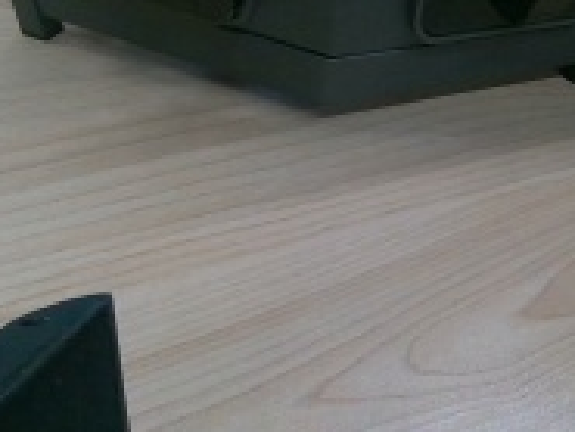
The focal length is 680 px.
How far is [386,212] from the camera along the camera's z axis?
197mm

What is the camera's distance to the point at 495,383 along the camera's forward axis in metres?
0.154

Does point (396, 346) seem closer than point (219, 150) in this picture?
Yes

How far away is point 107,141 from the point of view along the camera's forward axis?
0.718 feet

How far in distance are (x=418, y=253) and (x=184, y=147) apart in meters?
0.081

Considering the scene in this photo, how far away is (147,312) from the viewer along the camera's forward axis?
170 millimetres

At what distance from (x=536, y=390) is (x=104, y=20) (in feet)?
0.614

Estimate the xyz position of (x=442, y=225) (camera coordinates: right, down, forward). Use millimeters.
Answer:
(46, 3, 194)

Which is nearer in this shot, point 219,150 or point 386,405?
point 386,405

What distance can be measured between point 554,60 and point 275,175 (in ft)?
0.390

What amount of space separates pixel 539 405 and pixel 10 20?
0.231m

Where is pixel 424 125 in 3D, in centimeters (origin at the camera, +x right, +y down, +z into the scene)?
(4.7, -3.0, 22.9)

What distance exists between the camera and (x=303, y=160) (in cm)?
21.4

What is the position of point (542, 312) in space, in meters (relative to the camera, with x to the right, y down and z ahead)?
(0.068, 0.025, 0.171)

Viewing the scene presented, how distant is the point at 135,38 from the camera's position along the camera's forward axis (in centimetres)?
24.6

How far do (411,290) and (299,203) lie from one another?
4.4 cm

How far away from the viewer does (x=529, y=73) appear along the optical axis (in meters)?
0.251

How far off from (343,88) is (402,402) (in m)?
0.110

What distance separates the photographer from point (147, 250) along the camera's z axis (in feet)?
0.608

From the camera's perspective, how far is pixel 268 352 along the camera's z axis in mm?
162

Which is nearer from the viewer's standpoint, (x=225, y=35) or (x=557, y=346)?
(x=557, y=346)
